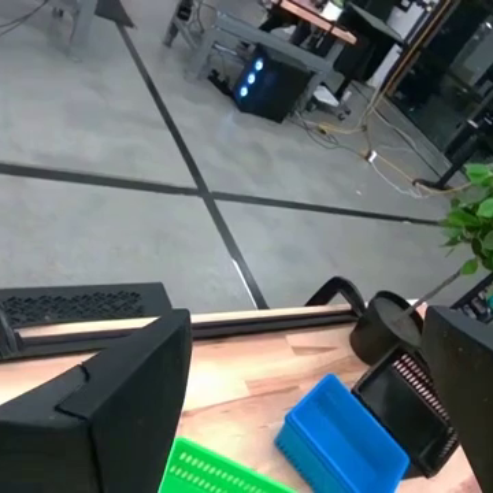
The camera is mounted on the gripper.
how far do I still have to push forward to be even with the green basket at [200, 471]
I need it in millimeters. approximately 256 millimeters
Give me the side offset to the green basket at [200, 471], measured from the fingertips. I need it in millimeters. left by 80 millimeters
